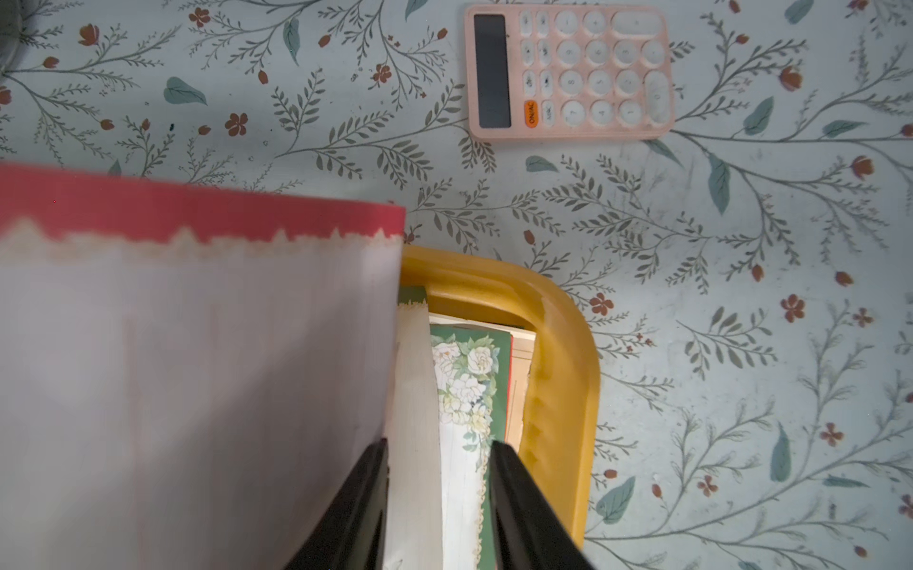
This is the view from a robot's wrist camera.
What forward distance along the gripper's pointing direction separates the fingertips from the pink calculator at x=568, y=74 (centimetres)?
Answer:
18.7 centimetres.
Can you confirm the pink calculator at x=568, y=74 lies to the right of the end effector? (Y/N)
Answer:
Y.
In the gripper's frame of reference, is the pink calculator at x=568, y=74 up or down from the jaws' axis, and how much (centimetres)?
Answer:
Up: 10.7 centimetres.
